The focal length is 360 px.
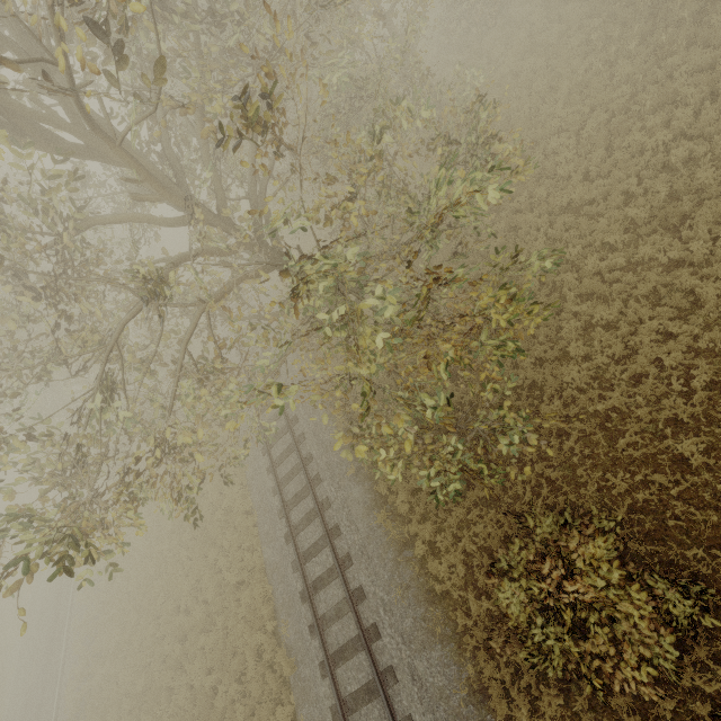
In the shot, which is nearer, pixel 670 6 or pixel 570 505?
pixel 570 505

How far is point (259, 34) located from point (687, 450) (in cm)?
1307

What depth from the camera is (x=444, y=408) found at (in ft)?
30.1

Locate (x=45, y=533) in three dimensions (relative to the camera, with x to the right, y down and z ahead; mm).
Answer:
(-4487, 2464, 5137)

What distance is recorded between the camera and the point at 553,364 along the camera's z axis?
1041cm

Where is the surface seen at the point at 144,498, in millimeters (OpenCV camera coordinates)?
(-4895, 3131, 8180)

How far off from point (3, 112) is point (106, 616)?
24410mm

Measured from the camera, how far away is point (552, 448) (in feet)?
31.6

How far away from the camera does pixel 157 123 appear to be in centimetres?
891

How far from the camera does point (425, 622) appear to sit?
9.88 metres

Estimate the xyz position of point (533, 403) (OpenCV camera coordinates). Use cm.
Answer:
(517, 130, 1077)

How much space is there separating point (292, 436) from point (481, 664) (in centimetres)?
973

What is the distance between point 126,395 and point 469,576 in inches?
389

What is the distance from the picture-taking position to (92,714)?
17.5 meters

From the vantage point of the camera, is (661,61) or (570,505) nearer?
(570,505)

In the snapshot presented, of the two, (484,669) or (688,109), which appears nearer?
(484,669)

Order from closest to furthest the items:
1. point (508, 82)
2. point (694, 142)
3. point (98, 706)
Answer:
1. point (694, 142)
2. point (508, 82)
3. point (98, 706)

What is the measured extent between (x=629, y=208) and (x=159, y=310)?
12910 millimetres

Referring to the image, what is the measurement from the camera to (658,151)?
1112 cm

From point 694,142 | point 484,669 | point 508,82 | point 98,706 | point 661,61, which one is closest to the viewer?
point 484,669

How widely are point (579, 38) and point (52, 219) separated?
19.6 m

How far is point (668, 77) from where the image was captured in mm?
12000

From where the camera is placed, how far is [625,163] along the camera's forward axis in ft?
37.1
